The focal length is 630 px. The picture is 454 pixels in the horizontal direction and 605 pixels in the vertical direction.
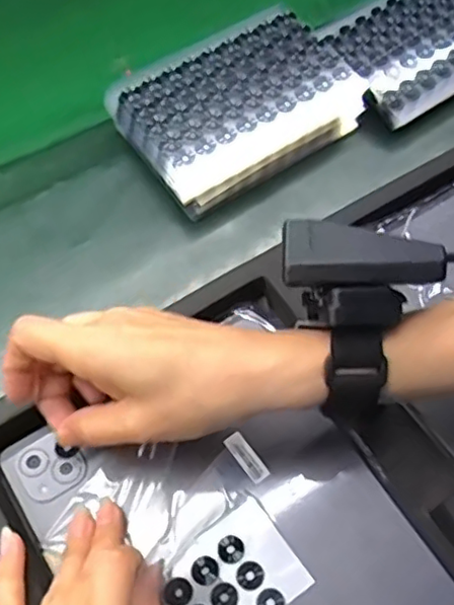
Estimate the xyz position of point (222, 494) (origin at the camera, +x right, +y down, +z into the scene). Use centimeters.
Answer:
(-0.2, 10.3, 32.9)

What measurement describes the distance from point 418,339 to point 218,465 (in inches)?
5.14

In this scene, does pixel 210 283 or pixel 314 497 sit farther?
pixel 210 283

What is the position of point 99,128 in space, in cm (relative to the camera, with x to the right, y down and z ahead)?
(-9.4, -12.8, 48.6)

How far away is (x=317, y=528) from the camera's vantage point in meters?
0.319

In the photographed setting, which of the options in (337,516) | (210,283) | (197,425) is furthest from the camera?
(210,283)

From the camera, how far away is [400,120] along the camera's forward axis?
459 mm

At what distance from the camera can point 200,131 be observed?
427 mm

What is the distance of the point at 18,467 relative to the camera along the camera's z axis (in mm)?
340

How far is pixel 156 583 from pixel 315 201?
277 millimetres

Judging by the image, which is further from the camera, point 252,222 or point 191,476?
point 252,222

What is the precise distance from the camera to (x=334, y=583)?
0.306m

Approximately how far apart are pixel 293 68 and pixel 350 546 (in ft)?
1.050

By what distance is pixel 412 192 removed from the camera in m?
0.427

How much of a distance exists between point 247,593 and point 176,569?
3.8 centimetres

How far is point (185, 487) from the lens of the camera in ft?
1.101

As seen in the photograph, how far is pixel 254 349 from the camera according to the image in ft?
0.908

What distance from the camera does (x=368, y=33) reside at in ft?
1.588

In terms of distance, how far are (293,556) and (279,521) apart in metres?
0.019

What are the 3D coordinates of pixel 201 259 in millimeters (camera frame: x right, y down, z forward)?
(-17, -27, 425)

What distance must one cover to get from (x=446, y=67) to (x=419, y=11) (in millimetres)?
56

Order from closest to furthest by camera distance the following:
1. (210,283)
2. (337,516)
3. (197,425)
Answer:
(197,425) < (337,516) < (210,283)

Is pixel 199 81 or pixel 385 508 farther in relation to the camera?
pixel 199 81
